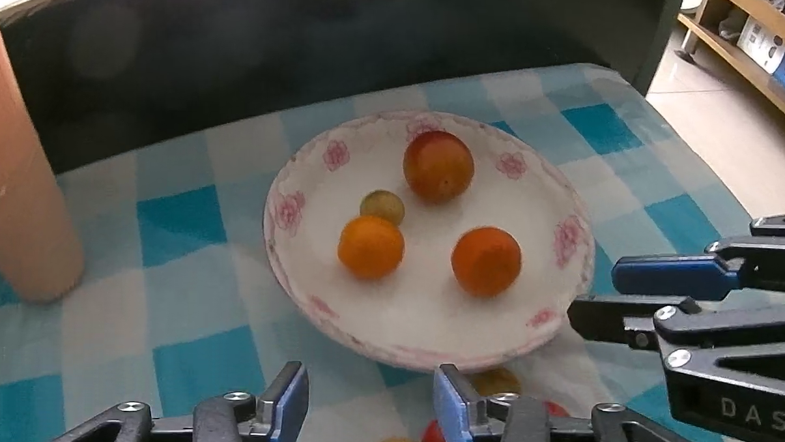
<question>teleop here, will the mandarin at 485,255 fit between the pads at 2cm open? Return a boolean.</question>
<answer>false</answer>
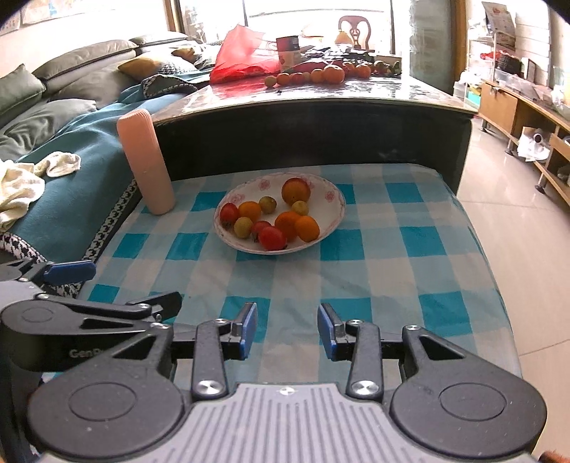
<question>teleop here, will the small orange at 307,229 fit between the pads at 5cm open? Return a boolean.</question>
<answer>true</answer>
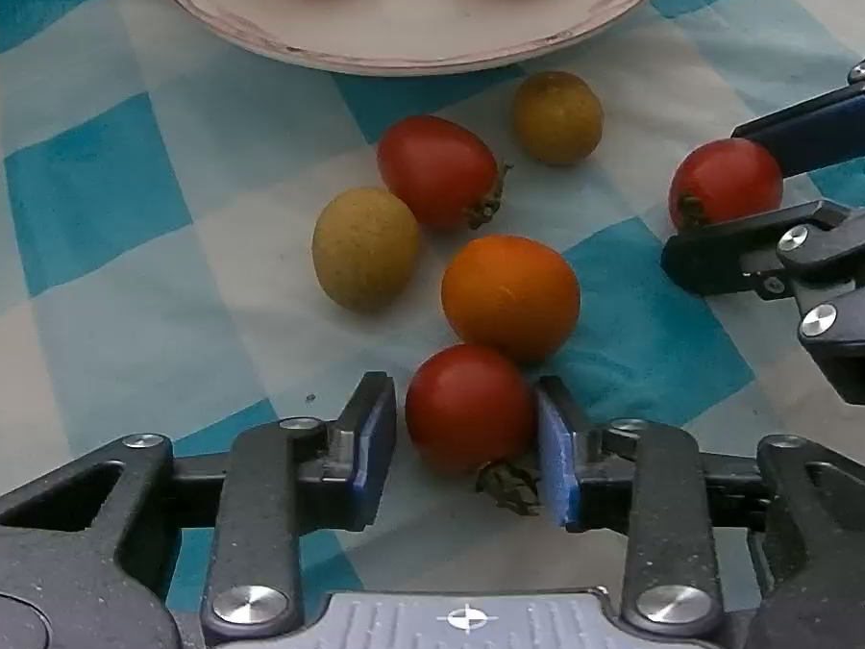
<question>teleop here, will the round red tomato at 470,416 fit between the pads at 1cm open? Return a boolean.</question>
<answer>false</answer>
